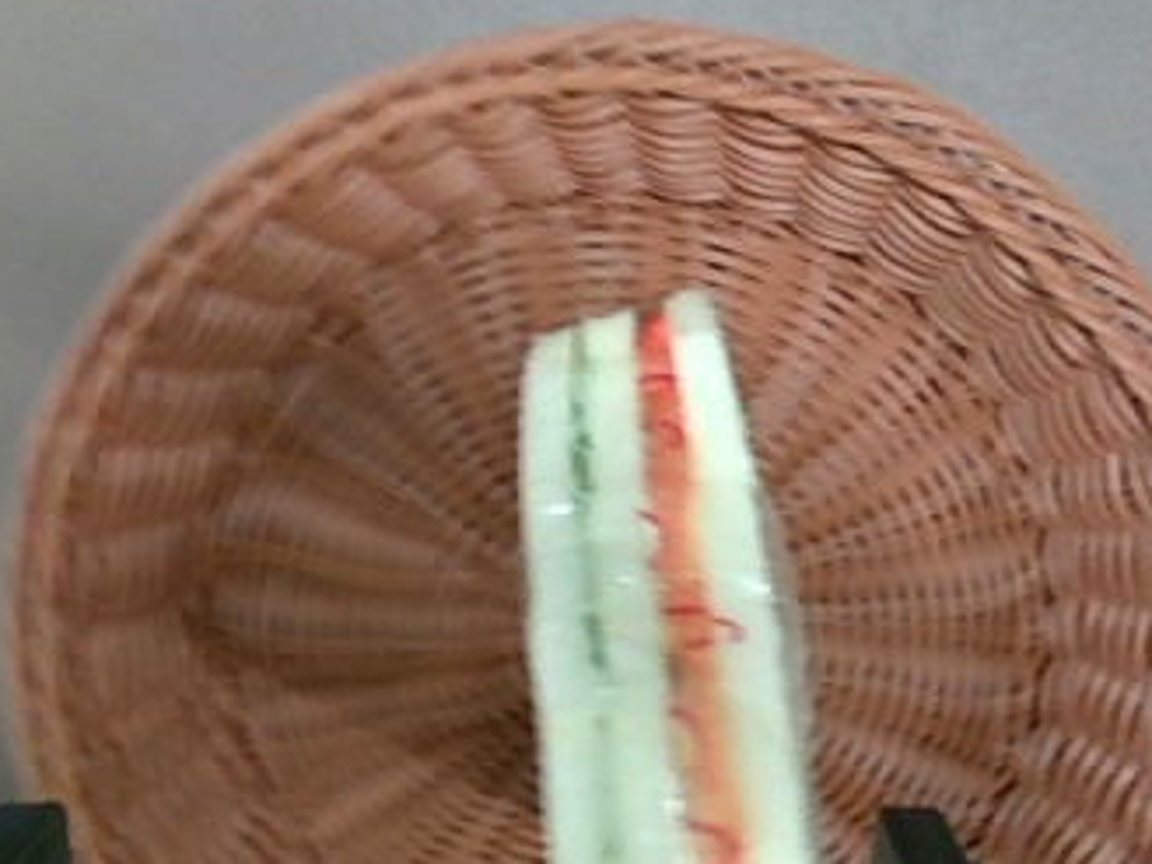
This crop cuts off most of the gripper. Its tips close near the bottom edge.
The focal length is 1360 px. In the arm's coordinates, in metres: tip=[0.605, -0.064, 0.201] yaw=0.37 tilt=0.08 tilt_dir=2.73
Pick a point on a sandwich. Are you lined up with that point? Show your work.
Sandwich: at (667, 666)
Spot straight below the gripper: (554, 578)
Offset right in the image: about 0.024 m
Offset up in the image: about -0.013 m
Image right, in the arm's axes = (cos(yaw), sin(yaw)) = (cos(0.37), sin(0.37)) = (0.932, 0.362)
Image up, in the arm's axes = (-sin(yaw), cos(yaw)) = (-0.362, 0.932)
Move = offset right * image right + offset up * image up = 0.024 * (0.932, 0.362) + (-0.013) * (-0.362, 0.932) = (0.027, -0.003) m
New position = tip + move = (0.605, -0.064) + (0.027, -0.003) = (0.632, -0.067) m
Length of the move = sqrt(0.027^2 + (-0.003)^2) = 0.027 m
Lined up (within 0.02 m)? 0.027 >= 0.02, so no
